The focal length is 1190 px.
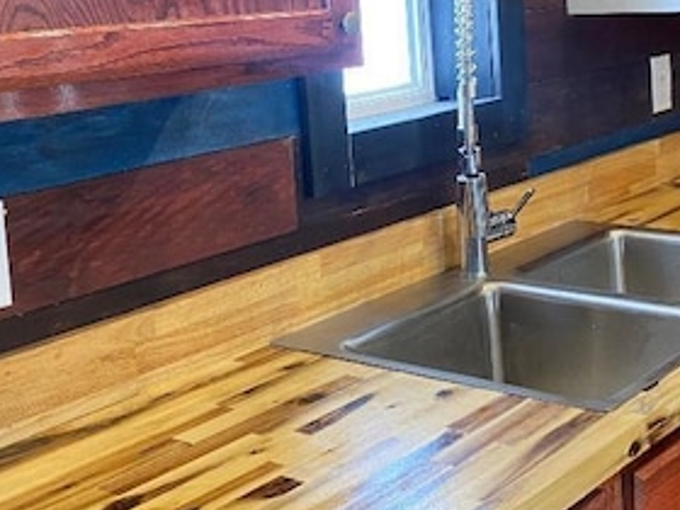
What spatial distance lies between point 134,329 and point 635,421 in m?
0.66

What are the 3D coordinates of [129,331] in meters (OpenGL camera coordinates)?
(-0.27, -0.10, -1.61)

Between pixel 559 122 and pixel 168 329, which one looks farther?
pixel 559 122

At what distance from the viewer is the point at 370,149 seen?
194 cm

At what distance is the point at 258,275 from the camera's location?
5.81 ft

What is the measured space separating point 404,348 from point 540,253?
0.44 metres

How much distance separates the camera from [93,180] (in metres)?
1.55

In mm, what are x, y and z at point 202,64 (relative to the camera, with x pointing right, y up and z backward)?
(-141, 197, -1238)

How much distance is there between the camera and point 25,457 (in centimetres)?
144

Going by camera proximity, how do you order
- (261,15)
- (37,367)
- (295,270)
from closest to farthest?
(261,15) → (37,367) → (295,270)

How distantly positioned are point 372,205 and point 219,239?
1.12 ft

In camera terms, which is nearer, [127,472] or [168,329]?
[127,472]

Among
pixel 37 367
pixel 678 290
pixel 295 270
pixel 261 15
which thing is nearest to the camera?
pixel 261 15

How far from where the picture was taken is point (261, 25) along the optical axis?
1286mm

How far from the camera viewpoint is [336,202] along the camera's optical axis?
190cm

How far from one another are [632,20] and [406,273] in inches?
36.2

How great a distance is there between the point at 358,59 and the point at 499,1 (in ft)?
2.72

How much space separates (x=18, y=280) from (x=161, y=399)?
9.4 inches

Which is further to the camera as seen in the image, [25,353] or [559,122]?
[559,122]

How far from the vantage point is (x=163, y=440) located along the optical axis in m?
1.45

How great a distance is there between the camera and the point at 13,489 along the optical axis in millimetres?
1360

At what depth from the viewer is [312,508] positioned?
124 cm

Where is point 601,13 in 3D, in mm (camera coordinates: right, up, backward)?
(515, 477, -2292)
